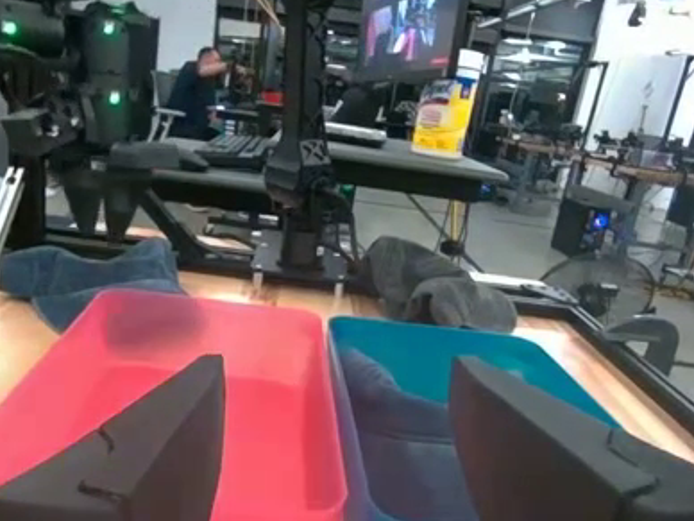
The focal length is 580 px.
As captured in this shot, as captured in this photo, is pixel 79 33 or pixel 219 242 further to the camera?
pixel 219 242

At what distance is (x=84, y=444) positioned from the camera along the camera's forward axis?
0.064 metres

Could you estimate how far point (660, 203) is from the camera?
4.207 m

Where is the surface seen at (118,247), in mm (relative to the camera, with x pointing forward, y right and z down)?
(765, -313, -17)

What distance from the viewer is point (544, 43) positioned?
5.031 metres

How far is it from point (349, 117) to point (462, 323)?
871mm

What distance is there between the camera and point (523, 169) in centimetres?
497.7

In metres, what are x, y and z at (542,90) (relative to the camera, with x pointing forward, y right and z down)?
(4.930, 1.581, -1.382)

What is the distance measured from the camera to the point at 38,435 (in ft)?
1.083

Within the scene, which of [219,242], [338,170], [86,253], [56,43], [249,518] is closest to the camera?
[249,518]

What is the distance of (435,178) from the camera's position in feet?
3.639

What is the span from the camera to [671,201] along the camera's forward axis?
4161mm

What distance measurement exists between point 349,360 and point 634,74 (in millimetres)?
5092

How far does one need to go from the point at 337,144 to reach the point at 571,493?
112.5 cm

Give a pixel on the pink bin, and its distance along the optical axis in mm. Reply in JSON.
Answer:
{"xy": [267, 421], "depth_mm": 449}

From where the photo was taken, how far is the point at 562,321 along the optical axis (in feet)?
2.653

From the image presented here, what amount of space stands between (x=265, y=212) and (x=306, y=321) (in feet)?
2.119

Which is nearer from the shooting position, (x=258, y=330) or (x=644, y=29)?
(x=258, y=330)
